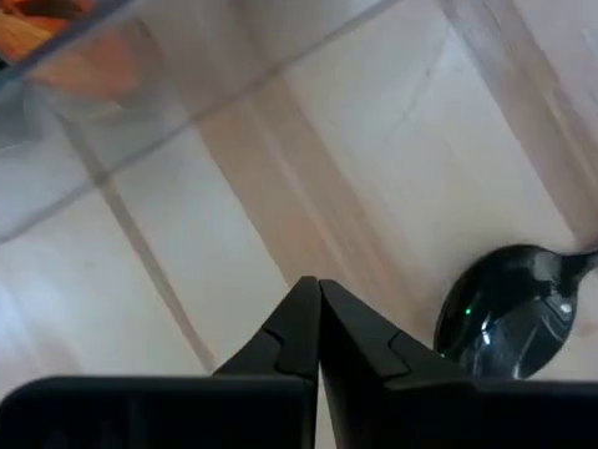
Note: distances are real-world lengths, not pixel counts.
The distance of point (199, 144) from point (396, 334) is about 10.0 cm.
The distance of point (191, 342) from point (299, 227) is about 5.9 cm.
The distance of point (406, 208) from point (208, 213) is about 6.9 cm.
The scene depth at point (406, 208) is 13.9 cm.
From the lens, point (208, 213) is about 14.5 cm away.
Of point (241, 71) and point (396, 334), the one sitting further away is point (241, 71).
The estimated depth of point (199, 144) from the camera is 14.3 cm.
